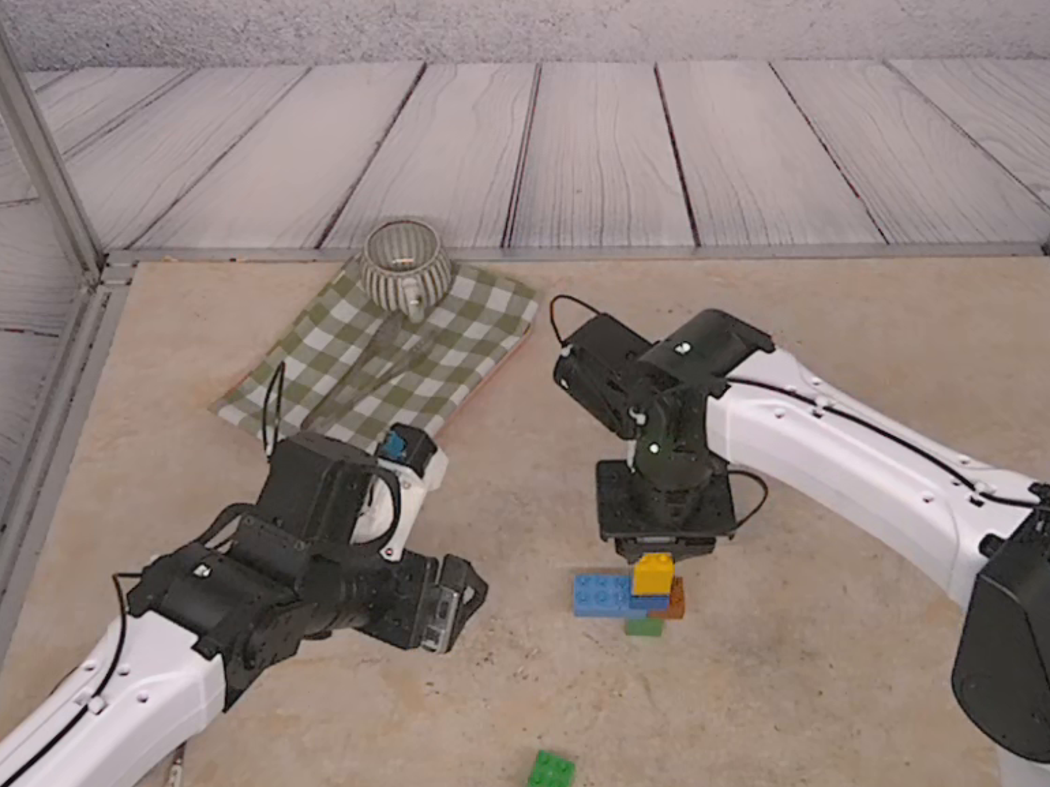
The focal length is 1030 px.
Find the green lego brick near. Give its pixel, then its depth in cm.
(550, 780), 81.2 cm
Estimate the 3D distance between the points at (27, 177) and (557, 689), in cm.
78.9
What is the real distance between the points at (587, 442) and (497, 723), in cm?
30.2
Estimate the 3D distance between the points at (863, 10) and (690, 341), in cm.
56.3
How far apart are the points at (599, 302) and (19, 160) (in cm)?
66.2
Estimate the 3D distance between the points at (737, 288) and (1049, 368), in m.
0.349
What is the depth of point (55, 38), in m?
1.051
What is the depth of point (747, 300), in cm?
119.6
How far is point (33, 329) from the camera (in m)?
1.155
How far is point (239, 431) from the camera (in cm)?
105.5
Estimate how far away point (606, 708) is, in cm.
88.3
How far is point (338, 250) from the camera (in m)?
1.266
